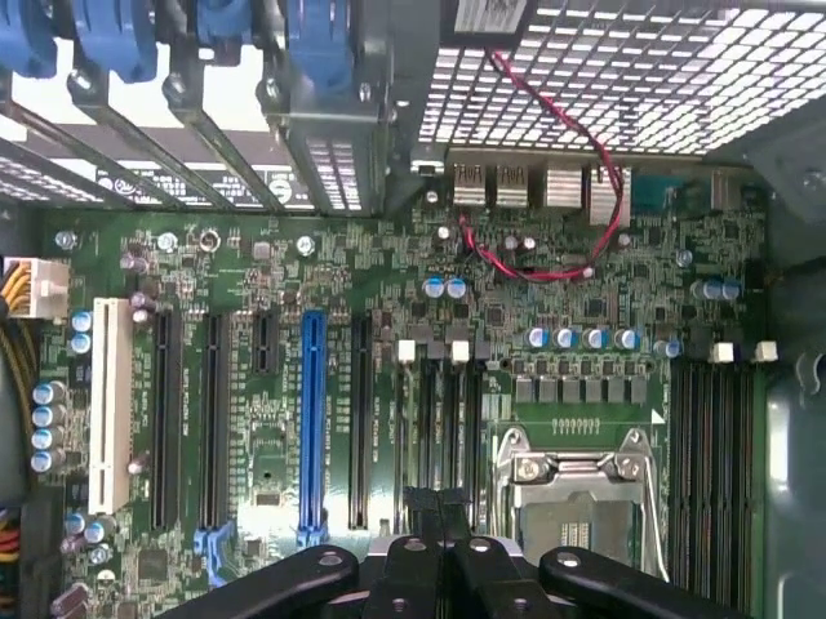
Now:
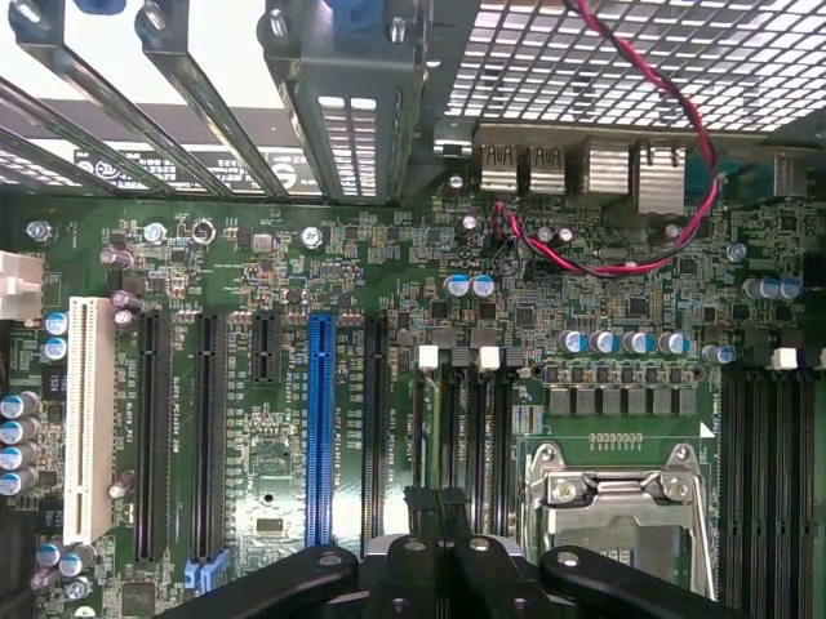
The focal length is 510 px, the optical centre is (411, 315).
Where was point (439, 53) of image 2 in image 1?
[407, 97]
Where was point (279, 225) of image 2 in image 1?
[276, 234]
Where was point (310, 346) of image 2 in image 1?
[304, 341]
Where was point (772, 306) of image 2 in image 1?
[717, 306]
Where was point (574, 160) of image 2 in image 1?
[537, 176]
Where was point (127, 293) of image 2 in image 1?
[143, 295]
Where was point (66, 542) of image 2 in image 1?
[91, 511]
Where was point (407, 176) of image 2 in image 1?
[387, 191]
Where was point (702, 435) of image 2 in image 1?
[654, 421]
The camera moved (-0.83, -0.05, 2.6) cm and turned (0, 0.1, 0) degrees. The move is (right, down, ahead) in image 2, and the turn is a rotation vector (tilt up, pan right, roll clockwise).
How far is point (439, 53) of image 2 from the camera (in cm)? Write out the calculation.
Match in image 1: (407, 97)
Lens distortion: small
With the camera's turn undone = (407, 97) rotated by (0, -0.1, 0) degrees = (406, 97)
Shift in y = 97 - 53 = 44 px
Pixels from centre = 97 - 315 = -218 px
Depth = (focal length * move down - pixels from centre * move ahead) / shift = (510 * (-0.05) - (-218) * 2.6) / 44 = (-25.5 - (-566.8)) / 44 = 541.3 / 44 = 12.3 cm
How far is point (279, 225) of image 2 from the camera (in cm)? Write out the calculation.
Match in image 1: (276, 234)
Lens distortion: small
With the camera's turn undone = (276, 234) rotated by (0, -0.1, 0) degrees = (275, 234)
Shift in y = 234 - 225 = 9 px, too small to triangulate
Depth by eye: about 19.7 cm
